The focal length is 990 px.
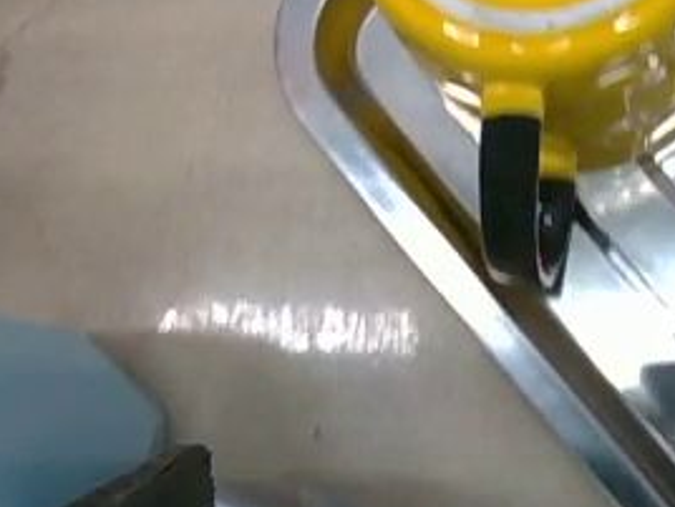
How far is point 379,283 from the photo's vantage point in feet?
0.939

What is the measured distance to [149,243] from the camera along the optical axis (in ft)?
1.020

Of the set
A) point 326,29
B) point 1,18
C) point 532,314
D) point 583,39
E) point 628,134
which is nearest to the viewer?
point 583,39

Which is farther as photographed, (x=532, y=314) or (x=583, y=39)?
(x=532, y=314)

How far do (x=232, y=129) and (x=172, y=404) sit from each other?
0.275ft

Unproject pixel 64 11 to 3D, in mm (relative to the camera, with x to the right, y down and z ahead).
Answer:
(-83, -74, 330)

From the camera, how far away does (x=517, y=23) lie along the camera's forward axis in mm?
194

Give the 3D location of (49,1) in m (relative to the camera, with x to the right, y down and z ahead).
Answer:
(-0.088, -0.078, 0.332)

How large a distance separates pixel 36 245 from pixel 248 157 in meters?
0.074

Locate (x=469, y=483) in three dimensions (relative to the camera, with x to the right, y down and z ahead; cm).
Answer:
(3.7, 6.4, 27.1)

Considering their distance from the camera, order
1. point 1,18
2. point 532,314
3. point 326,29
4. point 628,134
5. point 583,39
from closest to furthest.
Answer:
point 583,39
point 628,134
point 532,314
point 326,29
point 1,18

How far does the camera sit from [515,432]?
26.8 cm

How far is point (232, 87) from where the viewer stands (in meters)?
0.309

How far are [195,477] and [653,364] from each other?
6.00 inches

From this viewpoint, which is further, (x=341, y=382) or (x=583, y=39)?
(x=341, y=382)

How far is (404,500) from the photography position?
27.6cm

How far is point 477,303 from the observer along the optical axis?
10.52 inches

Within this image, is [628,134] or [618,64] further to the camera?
[628,134]

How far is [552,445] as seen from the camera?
26.5 cm

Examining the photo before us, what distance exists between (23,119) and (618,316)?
0.637 ft

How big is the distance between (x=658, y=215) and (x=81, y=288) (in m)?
0.174

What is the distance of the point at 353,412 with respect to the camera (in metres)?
0.284

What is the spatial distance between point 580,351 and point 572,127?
0.067 m
